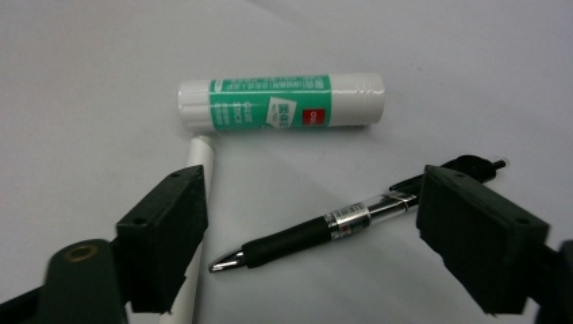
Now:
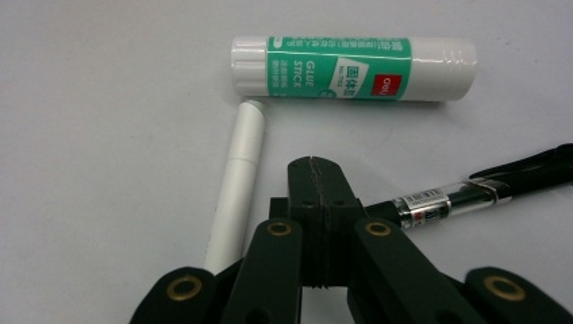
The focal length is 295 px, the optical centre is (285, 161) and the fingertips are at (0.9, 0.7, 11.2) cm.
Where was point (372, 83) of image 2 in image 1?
[301, 116]
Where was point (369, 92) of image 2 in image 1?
[301, 123]
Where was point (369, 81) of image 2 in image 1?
[299, 115]
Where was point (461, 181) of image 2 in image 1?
[381, 194]
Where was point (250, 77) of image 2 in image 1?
[197, 118]
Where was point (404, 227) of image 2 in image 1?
[333, 237]
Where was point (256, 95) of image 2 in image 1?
[205, 130]
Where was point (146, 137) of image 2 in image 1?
[109, 173]
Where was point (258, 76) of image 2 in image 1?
[204, 116]
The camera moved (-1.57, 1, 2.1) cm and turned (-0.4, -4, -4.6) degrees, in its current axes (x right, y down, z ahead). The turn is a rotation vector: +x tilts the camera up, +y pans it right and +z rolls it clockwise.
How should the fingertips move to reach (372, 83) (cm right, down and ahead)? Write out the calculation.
In image 1: (301, 116)
Lens distortion: small
Without the rotation = (301, 116) rotated by (0.4, 4, 4.6) degrees = (325, 116)
Shift in x = 325 - 372 = -47 px
Pixels from centre = 325 - 285 = 40 px
Depth = (focal length * move right - pixels from centre * move ahead) / shift = (295 * (-1.57) - 40 * 2.1) / (-47) = (-463.15 - 84) / (-47) = -547.15 / (-47) = 11.6 cm
Right of the camera = (x - centre x) * depth / focal length = (372 - 285) * 11.6 / 295 = 3.4 cm
Down from the camera = (y - centre y) * depth / focal length = (83 - 161) * 11.6 / 295 = -3.1 cm
From the fingertips = (right, down, depth) - fingertips = (3.4, -3.1, 11.6) - (0.9, 0.7, 11.2) = (2.5, -3.8, 0.4) cm
If I closed now, would that point be between the fingertips? no
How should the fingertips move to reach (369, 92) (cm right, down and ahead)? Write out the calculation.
In image 1: (301, 123)
Lens distortion: small
Without the rotation = (301, 123) rotated by (0.4, 4, 4.6) degrees = (325, 123)
Shift in x = 325 - 369 = -44 px
Pixels from centre = 325 - 285 = 40 px
Depth = (focal length * move right - pixels from centre * move ahead) / shift = (295 * (-1.57) - 40 * 2.1) / (-44) = (-463.15 - 84) / (-44) = -547.15 / (-44) = 12.4 cm
Right of the camera = (x - centre x) * depth / focal length = (369 - 285) * 12.4 / 295 = 3.5 cm
Down from the camera = (y - centre y) * depth / focal length = (92 - 161) * 12.4 / 295 = -2.9 cm
From the fingertips = (right, down, depth) - fingertips = (3.5, -2.9, 12.4) - (0.9, 0.7, 11.2) = (2.6, -3.6, 1.2) cm
If I closed now, would that point be between the fingertips? no
